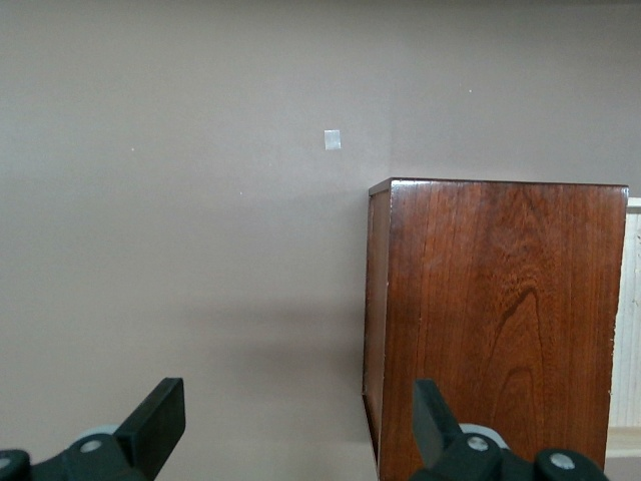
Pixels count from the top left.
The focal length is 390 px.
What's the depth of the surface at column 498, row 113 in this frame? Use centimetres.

It's about 60.7 cm away.

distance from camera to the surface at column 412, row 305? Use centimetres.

41.6 cm from the camera.

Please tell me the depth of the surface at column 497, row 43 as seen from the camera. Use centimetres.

Roughly 59.7 cm from the viewpoint.

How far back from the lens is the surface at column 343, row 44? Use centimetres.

Its depth is about 59.4 cm.

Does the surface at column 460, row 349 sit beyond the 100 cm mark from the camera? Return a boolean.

False

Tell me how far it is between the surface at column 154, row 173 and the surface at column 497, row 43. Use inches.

My estimate is 22.5 in.

